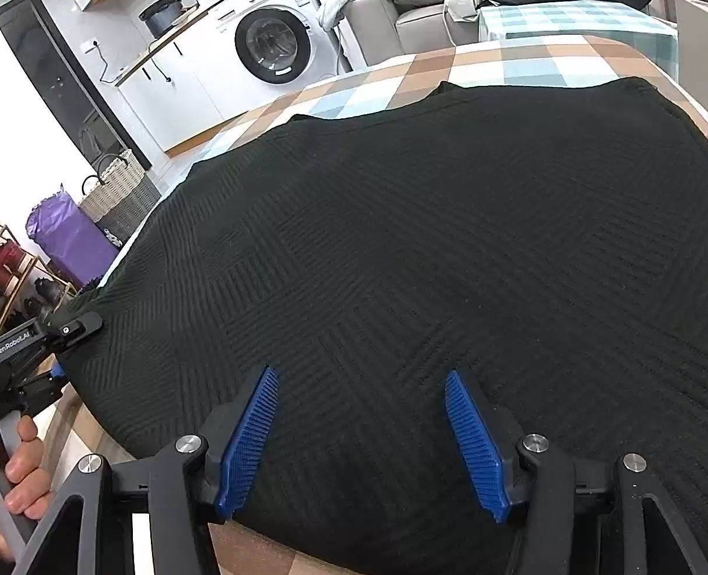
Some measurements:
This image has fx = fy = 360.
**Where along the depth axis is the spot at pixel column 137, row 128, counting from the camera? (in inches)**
98 inches from the camera.

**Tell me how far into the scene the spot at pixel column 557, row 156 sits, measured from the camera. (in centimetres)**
About 19 centimetres from the camera.

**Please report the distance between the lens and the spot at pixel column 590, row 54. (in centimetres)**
I'd estimate 31 centimetres.

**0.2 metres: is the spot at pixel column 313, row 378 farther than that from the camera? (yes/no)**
No.

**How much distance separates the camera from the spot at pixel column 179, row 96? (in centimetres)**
219 centimetres from the camera.

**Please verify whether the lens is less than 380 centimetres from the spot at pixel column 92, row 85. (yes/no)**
Yes.

